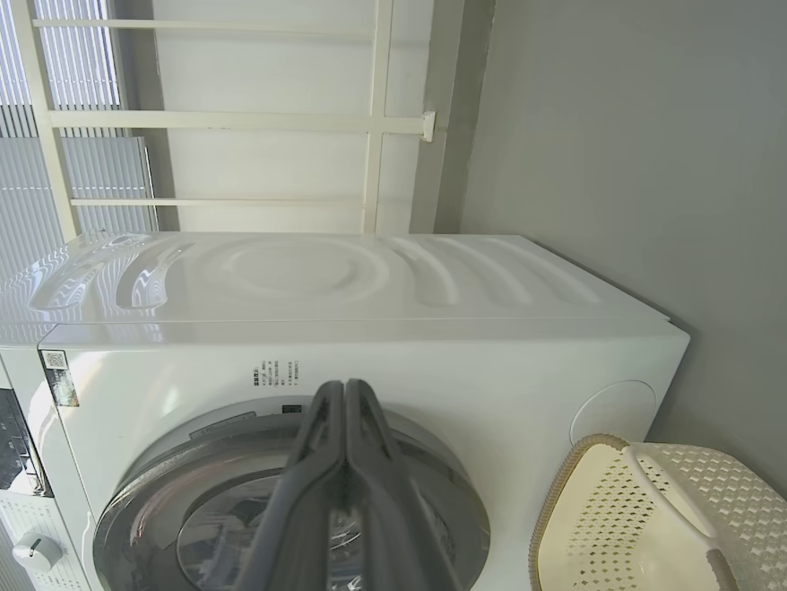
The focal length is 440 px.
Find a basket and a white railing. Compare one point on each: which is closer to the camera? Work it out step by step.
Basket: pixel (771, 520), depth: about 32.2 cm
White railing: pixel (207, 117), depth: about 97.2 cm
Comparison: 32.2 < 97.2
Closer: basket
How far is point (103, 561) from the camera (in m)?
0.450
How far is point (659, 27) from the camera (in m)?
0.478
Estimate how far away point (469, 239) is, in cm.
70.8
